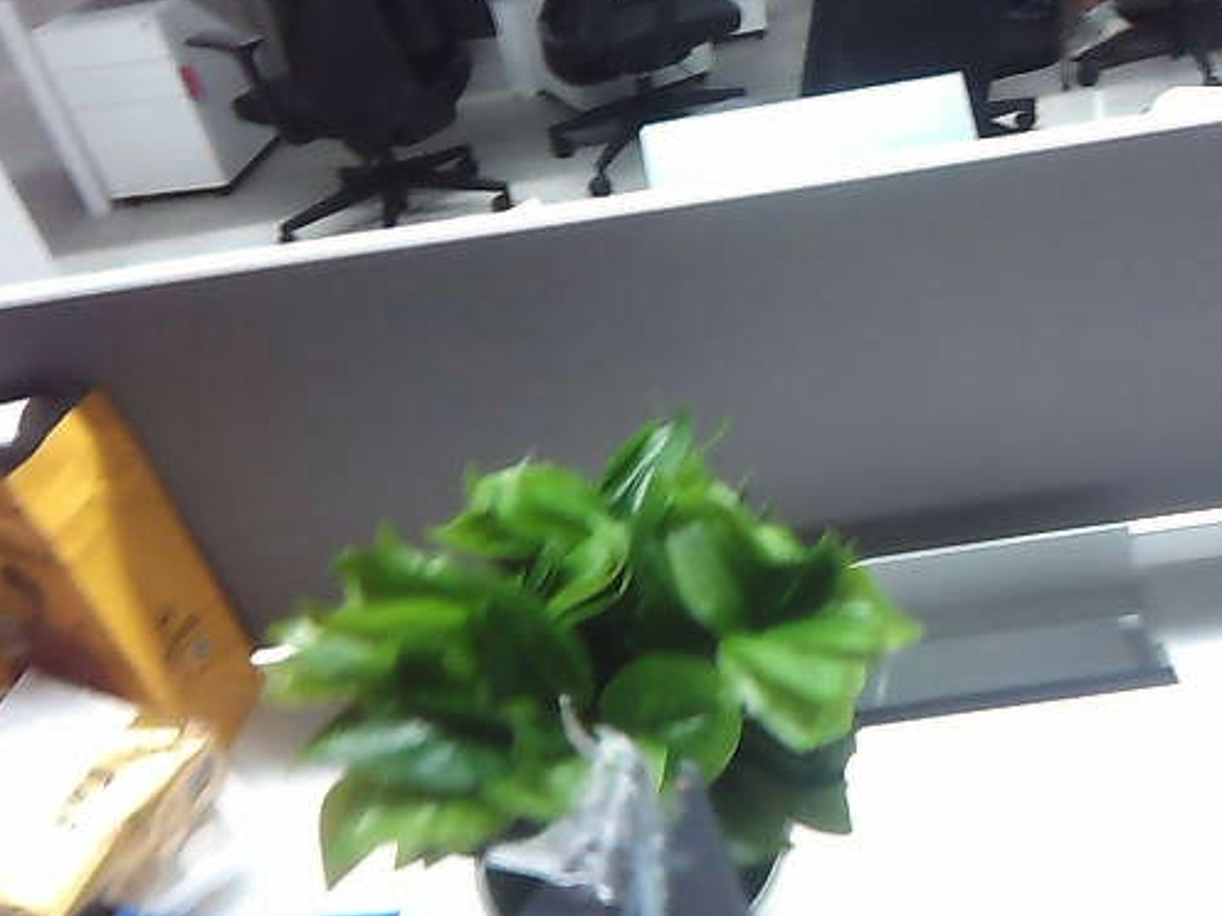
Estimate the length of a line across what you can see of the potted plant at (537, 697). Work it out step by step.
Actual size ≈ 21.5 cm
Edge pixels: (325, 759), (885, 597)
Size in pixels = sqrt((885 - 325)^2 + (759 - 597)^2) = 583 px
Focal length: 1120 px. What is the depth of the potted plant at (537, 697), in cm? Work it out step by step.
Distance = focal length * actual size / size in pixels = 1120 * 21.5 / 583 = 41.3 cm
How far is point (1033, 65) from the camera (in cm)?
287.3
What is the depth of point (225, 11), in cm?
359.7
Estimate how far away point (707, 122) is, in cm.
120.1
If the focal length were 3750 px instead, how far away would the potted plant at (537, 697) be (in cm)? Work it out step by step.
Distance = focal length * actual size / size in pixels = 3750 * 21.5 / 583 = 138.3 cm
